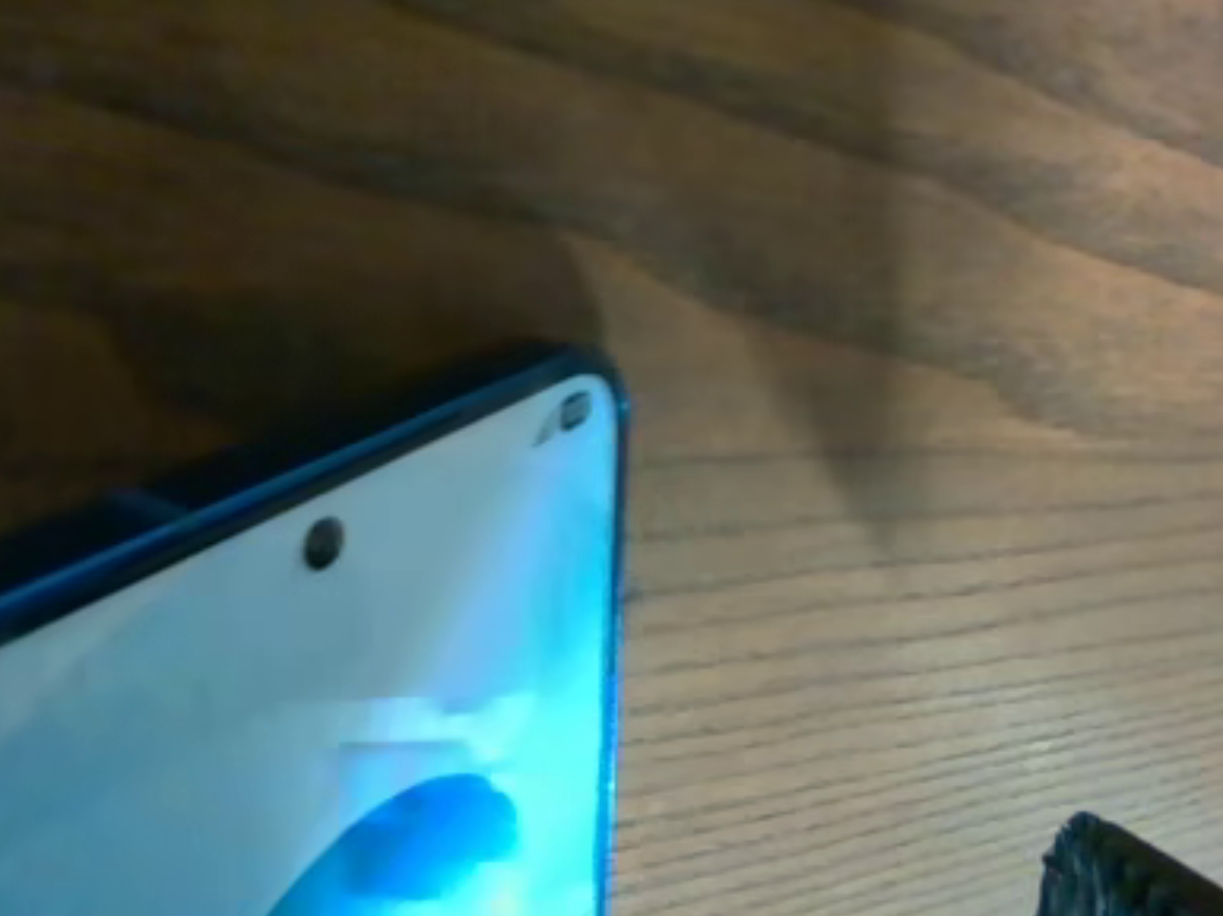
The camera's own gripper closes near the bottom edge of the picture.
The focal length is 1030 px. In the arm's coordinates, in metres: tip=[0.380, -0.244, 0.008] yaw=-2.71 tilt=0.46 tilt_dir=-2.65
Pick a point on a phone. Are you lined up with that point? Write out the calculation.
Phone: at (131, 806)
Going straight down, the gripper lands at: (574, 850)
Error right in the image ≈ -0.036 m
Error up in the image ≈ 0.025 m
Image right, in the arm's axes = (cos(yaw), sin(yaw)) = (cos(-2.71), sin(-2.71)) = (-0.908, -0.418)
Image up, in the arm's axes = (-sin(yaw), cos(yaw)) = (0.418, -0.908)
Move = error right × image right + error up × image up = -0.036 × (-0.908, -0.418) + 0.025 × (0.418, -0.908) = (0.043, -0.008) m
Goal = tip + move = (0.380, -0.244) + (0.043, -0.008) = (0.423, -0.252) m
Length of the move = √(0.043² + (-0.008)²) = 0.044 m
Lined up (within 0.02 m)? 0.044 ≥ 0.02, so no
